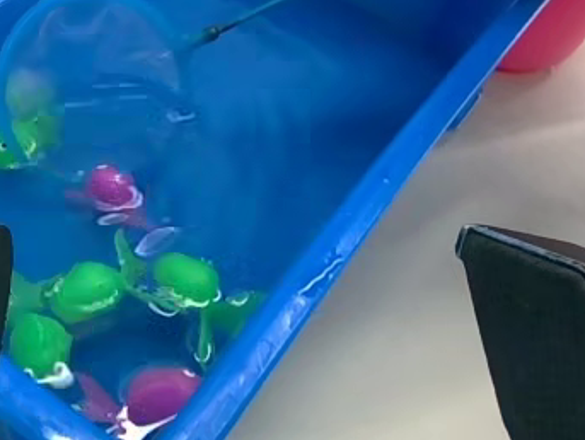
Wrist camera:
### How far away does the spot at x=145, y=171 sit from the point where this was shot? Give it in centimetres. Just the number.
24.7

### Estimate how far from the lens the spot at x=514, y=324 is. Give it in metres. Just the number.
0.090

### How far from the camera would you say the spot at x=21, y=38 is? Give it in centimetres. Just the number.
21.9

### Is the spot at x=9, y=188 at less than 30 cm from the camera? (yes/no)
yes

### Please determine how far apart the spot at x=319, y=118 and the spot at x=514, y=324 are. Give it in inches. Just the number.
8.4

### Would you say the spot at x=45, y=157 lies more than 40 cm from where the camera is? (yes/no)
no

